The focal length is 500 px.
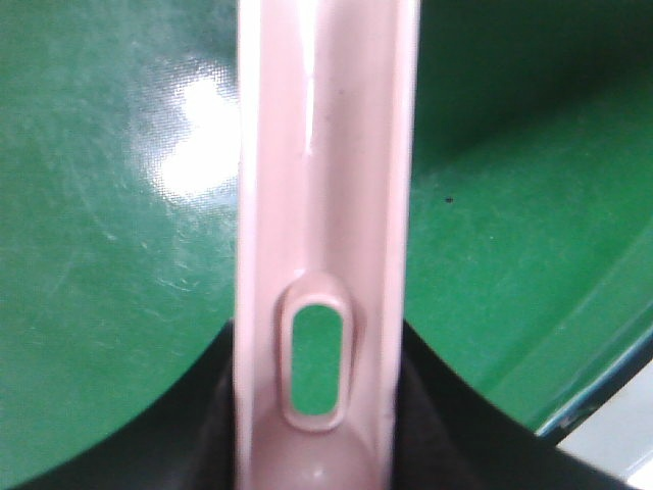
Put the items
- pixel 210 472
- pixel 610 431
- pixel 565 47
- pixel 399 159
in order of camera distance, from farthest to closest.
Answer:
1. pixel 610 431
2. pixel 565 47
3. pixel 399 159
4. pixel 210 472

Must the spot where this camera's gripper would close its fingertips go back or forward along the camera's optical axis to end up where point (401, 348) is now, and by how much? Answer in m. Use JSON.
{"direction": "back", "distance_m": 0.025}

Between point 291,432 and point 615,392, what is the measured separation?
0.202 m

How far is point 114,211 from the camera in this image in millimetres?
202

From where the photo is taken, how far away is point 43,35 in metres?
0.173

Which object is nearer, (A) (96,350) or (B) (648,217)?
(B) (648,217)

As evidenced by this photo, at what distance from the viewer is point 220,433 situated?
7.3 centimetres

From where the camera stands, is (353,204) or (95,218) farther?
(95,218)

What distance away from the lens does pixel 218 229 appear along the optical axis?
0.203 meters

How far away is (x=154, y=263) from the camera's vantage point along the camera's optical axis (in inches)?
8.37

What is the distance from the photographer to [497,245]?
19.6cm

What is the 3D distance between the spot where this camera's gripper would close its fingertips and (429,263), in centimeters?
9.5

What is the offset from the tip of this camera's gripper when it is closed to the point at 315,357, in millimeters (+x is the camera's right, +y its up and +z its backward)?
(1, -28, -98)

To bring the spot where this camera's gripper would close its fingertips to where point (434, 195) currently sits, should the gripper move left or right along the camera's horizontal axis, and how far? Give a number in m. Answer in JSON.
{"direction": "right", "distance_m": 0.045}

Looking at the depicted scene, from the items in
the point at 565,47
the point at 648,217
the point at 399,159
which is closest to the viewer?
the point at 399,159

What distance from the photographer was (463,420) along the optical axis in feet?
0.240

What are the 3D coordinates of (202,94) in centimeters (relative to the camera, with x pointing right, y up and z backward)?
(-3.9, 4.6, -17.8)

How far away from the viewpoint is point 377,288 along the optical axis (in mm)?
100

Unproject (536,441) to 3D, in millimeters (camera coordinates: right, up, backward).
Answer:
(30, -29, -68)

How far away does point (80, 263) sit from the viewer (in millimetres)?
215

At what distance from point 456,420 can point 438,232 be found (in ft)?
0.419

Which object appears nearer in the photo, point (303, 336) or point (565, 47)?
point (565, 47)

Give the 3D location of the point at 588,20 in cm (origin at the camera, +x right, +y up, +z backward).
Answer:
(8.6, 6.3, -15.7)

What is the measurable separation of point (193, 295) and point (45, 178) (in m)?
0.075

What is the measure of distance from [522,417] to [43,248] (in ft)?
0.747

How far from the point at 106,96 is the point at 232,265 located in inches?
3.17

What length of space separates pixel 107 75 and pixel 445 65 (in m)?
0.116
